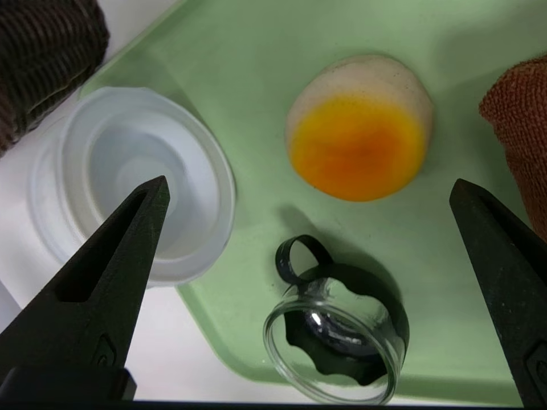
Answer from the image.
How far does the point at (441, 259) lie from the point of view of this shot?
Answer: Roughly 0.193 m.
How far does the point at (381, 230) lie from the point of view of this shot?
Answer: Roughly 0.203 m.
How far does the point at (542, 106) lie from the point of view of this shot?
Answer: Roughly 0.101 m.
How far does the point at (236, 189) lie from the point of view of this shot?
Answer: Roughly 0.243 m.
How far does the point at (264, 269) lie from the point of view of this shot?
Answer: Roughly 0.263 m.
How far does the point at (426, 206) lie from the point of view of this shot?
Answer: Roughly 0.185 m.
